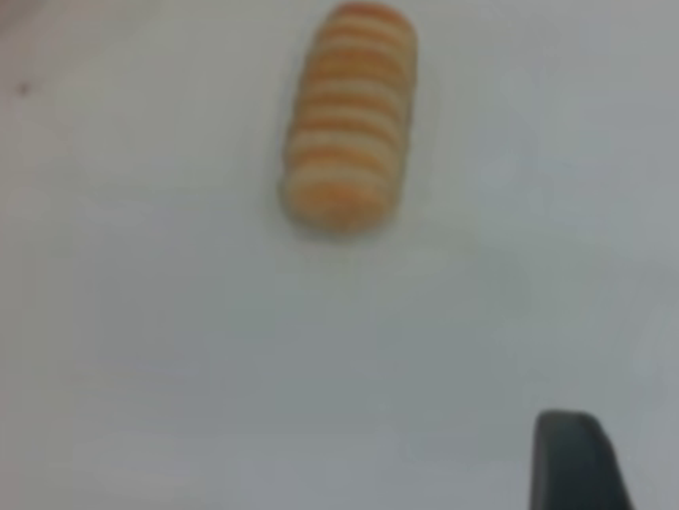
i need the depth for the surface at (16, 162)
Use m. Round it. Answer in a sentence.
Seen from the camera, the surface at (16, 162) lies at a depth of 0.52 m.
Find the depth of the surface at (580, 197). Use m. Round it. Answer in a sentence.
The surface at (580, 197) lies at roughly 0.53 m from the camera.
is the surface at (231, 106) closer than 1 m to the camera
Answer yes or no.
Yes.
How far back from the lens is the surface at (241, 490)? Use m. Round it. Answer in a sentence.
The camera sees the surface at (241, 490) at a depth of 0.43 m.
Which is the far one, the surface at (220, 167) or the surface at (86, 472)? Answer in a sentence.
Between the surface at (86, 472) and the surface at (220, 167), the one that lies farther from the camera is the surface at (220, 167).
